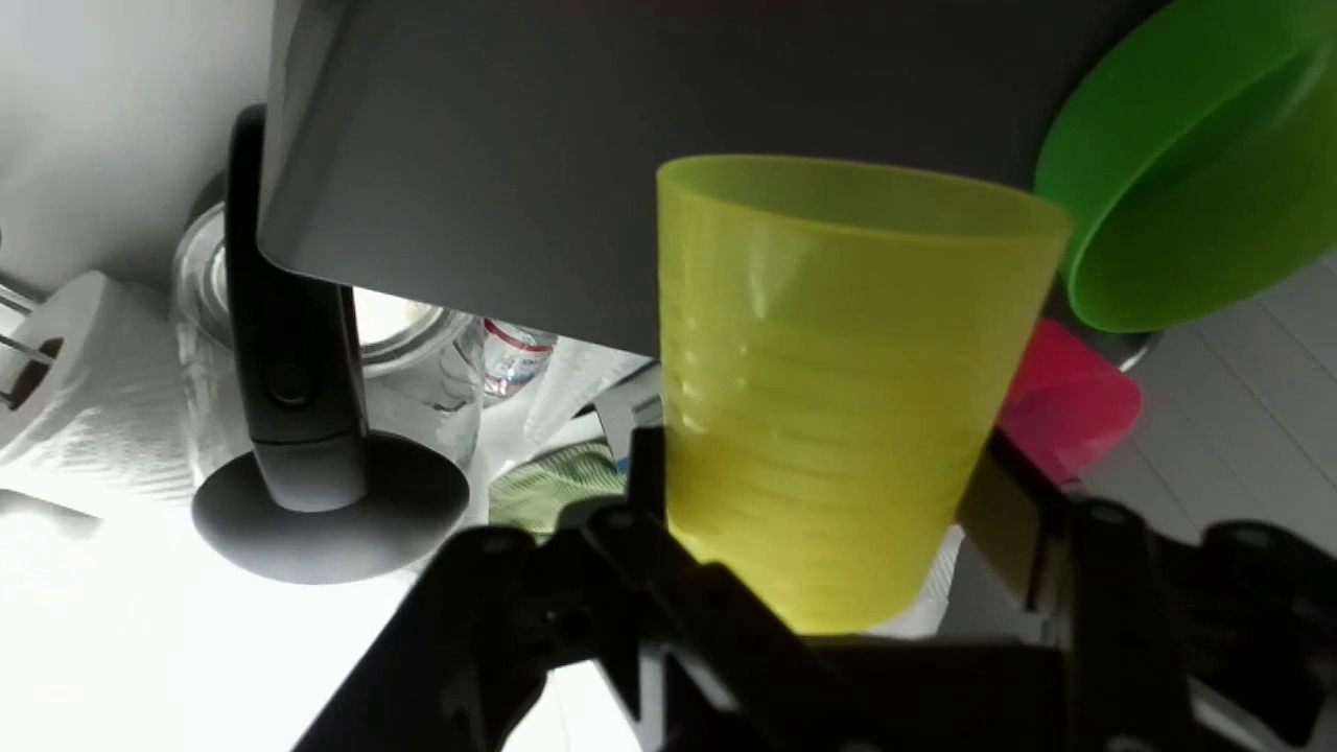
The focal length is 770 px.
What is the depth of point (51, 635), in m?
0.59
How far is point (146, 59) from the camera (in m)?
0.34
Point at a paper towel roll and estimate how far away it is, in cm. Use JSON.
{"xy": [106, 376], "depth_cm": 37.7}
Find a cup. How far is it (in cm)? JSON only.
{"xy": [837, 398], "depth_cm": 11.9}
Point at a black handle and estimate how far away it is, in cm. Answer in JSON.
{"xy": [298, 344], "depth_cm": 28.0}
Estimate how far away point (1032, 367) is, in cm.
29.6
